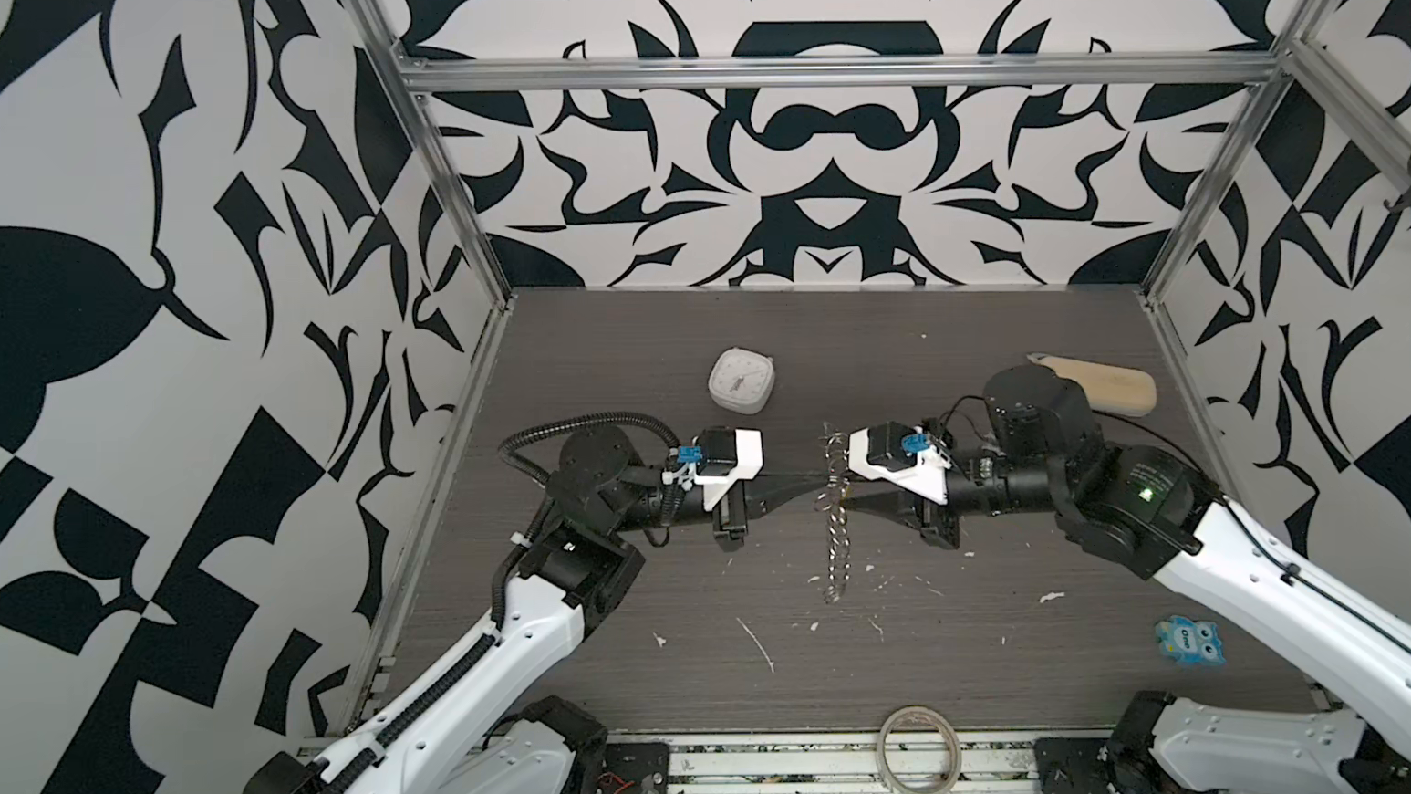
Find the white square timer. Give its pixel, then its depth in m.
(741, 380), 1.068 m
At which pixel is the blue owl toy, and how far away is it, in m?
(1199, 644), 0.833 m
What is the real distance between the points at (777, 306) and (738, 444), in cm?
73.0
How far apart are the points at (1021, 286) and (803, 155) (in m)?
0.48
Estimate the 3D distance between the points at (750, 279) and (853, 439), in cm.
75.5
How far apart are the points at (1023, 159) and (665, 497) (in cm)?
80.6
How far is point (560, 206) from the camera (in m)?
1.14
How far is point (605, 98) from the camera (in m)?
0.99
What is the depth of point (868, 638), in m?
0.86
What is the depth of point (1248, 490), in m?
1.04
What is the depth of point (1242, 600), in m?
0.45
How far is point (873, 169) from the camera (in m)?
1.09
